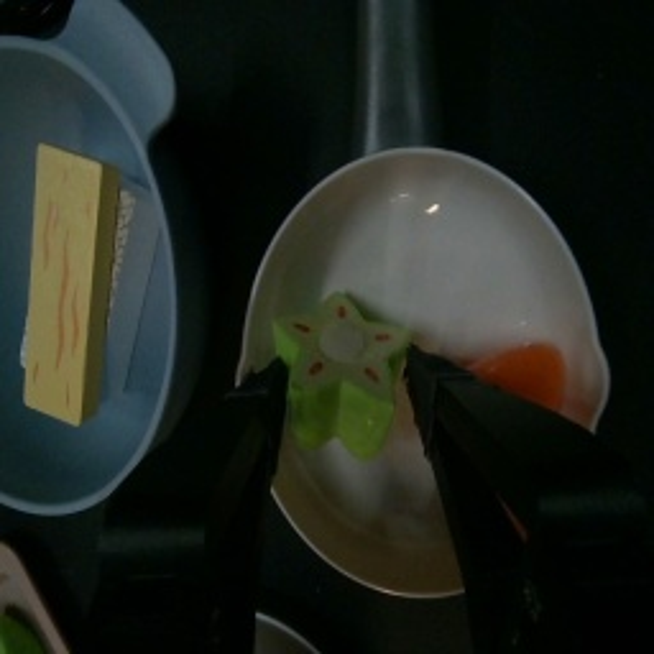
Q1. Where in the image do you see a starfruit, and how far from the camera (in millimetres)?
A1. (341,376), 132 millimetres

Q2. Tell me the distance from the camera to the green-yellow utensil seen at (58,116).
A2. No green-yellow utensil in view, so I can't say.

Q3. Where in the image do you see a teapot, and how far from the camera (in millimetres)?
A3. I'd need a view that shows the teapot, and this one doesn't.

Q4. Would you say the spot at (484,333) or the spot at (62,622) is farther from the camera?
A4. The more distant is the spot at (62,622).

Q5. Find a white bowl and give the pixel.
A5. (433,233)

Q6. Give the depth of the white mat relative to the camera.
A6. I can't see the white mat here.

